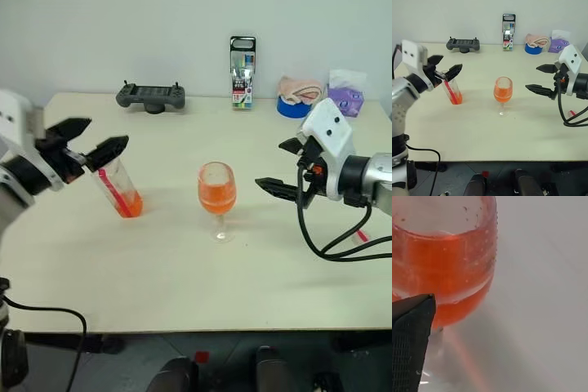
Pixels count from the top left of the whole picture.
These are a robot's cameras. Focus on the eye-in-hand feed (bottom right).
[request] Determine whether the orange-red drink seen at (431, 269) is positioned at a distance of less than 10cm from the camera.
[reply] no
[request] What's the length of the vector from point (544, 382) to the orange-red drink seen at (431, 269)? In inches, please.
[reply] about 6.7in
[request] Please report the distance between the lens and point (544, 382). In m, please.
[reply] about 0.298m
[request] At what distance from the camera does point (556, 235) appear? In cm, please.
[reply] about 41.4cm
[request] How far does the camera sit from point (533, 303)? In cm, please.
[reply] about 34.8cm
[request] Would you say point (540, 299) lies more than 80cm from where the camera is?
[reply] no
